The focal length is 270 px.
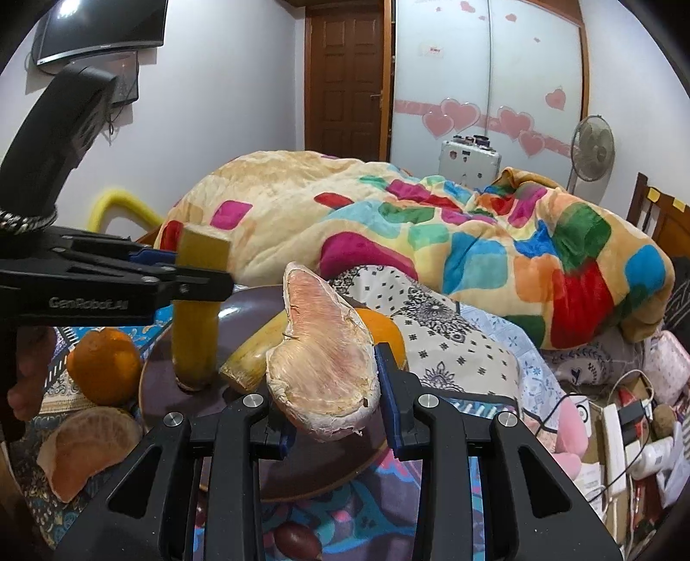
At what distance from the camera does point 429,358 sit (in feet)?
0.644

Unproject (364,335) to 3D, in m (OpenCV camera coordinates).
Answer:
(0.012, 0.021, 0.114)

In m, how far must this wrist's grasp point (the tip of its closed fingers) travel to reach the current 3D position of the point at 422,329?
0.113

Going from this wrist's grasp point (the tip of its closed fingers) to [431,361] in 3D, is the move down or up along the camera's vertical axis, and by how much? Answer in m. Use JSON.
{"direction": "down", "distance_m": 0.023}

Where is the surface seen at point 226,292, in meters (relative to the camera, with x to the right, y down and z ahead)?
(-0.065, 0.004, 0.148)

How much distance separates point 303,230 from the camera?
0.489m

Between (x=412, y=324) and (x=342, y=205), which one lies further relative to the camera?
(x=342, y=205)

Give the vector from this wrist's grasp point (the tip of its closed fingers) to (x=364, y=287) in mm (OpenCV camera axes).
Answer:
(35, -35, 227)

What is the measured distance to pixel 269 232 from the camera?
0.485 m

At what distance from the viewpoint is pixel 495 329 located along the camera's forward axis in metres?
0.345

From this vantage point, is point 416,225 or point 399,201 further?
point 399,201

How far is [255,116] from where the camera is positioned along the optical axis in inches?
69.20

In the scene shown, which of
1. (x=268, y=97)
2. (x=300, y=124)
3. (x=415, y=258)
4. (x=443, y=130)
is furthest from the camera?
(x=300, y=124)

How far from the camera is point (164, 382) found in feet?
0.521

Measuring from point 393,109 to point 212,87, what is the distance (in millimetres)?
1265

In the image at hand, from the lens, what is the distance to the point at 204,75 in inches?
44.02

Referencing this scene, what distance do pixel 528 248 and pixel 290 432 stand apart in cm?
56.5

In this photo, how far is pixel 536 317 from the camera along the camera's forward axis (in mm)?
338

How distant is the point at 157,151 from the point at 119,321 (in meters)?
1.511

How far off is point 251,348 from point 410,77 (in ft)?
6.658

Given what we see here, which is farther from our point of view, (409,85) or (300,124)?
(300,124)

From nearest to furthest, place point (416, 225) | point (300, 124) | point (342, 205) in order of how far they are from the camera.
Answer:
point (416, 225), point (342, 205), point (300, 124)

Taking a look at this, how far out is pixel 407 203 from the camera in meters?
0.704

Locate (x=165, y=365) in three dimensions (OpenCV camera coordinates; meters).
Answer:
(-0.135, 0.062, 0.171)

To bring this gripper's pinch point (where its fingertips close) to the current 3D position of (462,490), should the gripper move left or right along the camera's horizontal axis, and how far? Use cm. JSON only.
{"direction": "right", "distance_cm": 2.7}

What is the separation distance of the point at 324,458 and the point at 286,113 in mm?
2731

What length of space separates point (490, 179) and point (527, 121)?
678 mm
